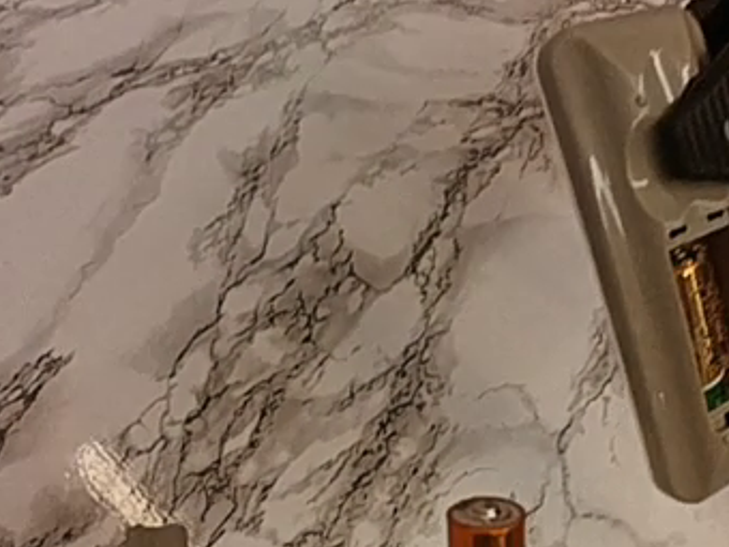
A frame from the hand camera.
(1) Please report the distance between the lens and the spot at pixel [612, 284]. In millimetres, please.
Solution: about 168 millimetres
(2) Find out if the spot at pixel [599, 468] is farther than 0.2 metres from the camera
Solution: yes
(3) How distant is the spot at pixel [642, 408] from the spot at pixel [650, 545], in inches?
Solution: about 5.8 inches
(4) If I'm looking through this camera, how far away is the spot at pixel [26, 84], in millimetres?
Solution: about 381 millimetres
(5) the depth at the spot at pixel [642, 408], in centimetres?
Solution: about 17.4 centimetres
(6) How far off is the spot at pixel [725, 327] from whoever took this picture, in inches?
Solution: about 6.9 inches
